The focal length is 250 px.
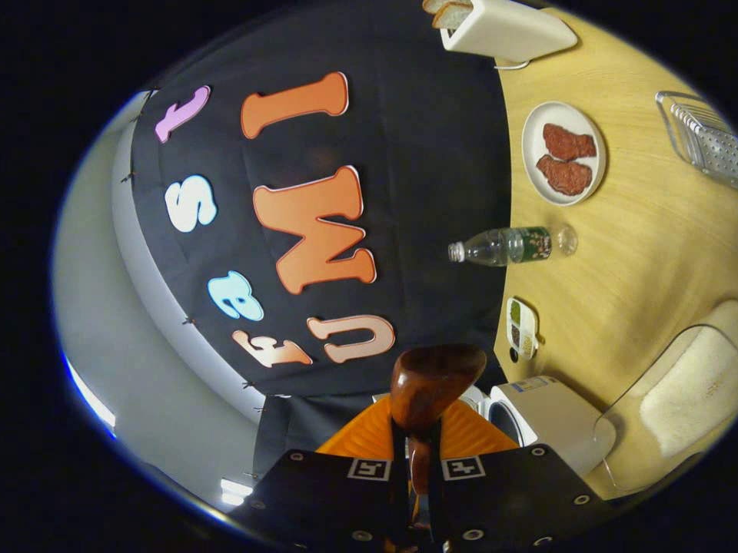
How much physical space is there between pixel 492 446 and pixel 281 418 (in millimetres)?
1461

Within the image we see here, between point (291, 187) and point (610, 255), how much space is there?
707 mm

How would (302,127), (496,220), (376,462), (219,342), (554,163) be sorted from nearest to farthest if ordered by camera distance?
1. (376,462)
2. (554,163)
3. (302,127)
4. (496,220)
5. (219,342)

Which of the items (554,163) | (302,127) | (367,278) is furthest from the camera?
(367,278)

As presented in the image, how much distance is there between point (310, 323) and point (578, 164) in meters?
0.909

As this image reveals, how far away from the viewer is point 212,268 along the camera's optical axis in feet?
2.441

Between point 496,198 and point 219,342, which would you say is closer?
point 496,198

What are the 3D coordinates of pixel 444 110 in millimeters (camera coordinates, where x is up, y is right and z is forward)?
(471, 161, 460)

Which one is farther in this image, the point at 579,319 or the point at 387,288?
the point at 387,288

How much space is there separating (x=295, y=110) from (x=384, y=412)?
71.8 centimetres

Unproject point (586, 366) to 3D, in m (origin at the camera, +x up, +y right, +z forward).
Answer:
(-0.185, 0.375, 0.282)

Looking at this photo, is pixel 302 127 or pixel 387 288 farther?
pixel 387 288

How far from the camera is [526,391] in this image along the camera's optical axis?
12.48 inches

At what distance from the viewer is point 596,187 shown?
21.5 cm

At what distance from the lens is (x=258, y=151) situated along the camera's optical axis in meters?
0.552

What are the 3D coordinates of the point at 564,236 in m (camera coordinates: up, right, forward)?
(0.078, 0.308, 0.300)

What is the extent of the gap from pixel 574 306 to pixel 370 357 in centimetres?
80.5

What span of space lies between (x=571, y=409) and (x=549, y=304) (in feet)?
0.878

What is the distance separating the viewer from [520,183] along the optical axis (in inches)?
17.40

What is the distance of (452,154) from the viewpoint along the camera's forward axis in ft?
1.735

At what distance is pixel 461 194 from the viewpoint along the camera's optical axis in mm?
589

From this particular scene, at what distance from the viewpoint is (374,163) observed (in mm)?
567

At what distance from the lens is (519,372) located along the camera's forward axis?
0.594 metres
